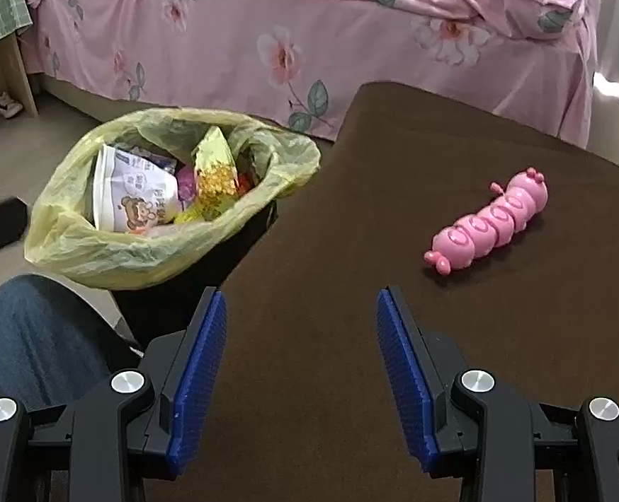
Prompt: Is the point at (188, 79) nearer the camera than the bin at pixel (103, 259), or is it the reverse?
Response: bin at pixel (103, 259)

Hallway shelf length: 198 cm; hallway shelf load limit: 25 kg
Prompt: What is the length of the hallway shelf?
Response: 198 cm

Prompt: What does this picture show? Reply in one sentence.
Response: A gripper with blue pads is open over a brown surface with a pink segmented toy on it, next to a lined trash bin and a bed with pink floral bedding.

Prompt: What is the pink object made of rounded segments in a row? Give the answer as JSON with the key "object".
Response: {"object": "toy caterpillar"}

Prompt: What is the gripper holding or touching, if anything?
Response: Nothing, it's empty.

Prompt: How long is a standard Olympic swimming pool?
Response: A standard Olympic swimming pool is 50 metres long.

